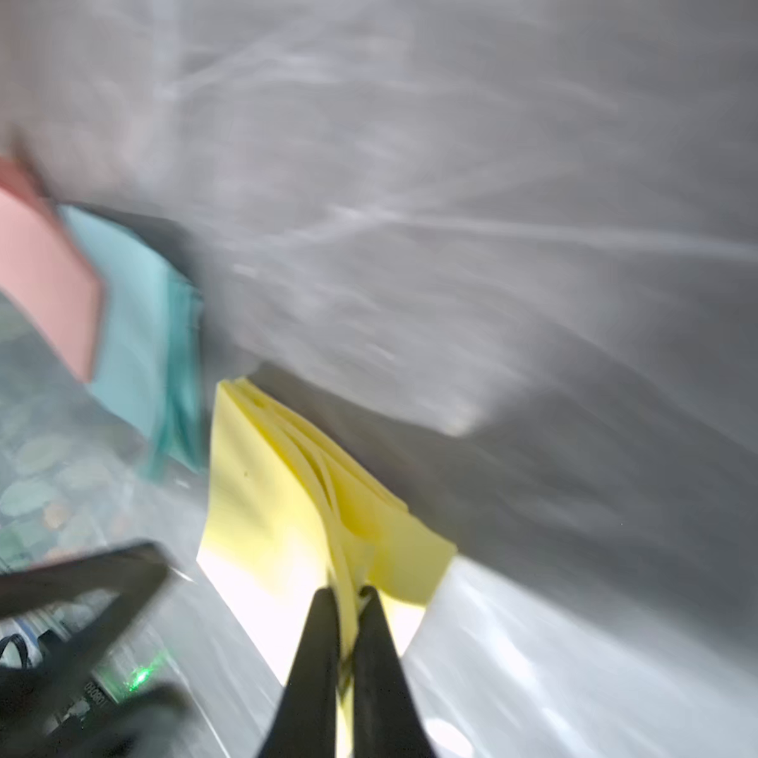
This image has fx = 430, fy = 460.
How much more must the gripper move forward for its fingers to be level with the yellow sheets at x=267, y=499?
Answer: 2.8cm
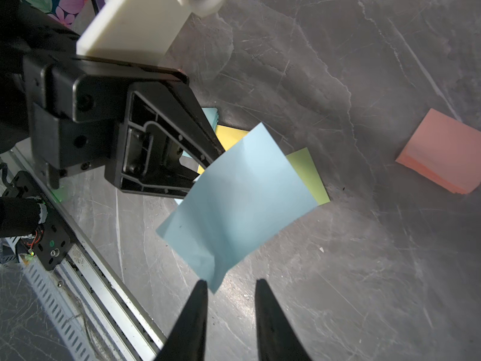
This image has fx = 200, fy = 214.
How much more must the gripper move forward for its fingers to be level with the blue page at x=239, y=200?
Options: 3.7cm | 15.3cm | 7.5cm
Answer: 3.7cm
